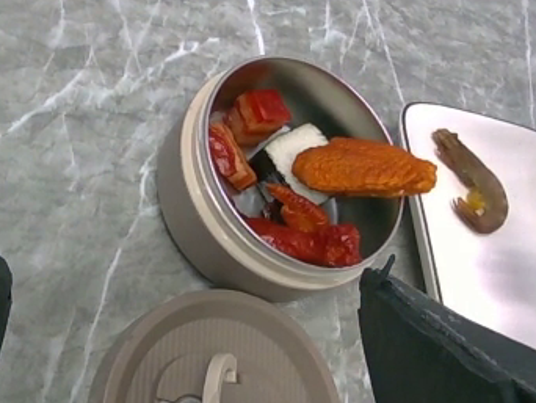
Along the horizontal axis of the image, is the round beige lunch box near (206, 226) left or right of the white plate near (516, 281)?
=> Left.
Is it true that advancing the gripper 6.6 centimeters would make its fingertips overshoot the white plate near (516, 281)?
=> No.
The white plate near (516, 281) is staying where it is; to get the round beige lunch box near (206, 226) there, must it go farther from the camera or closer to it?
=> Farther.
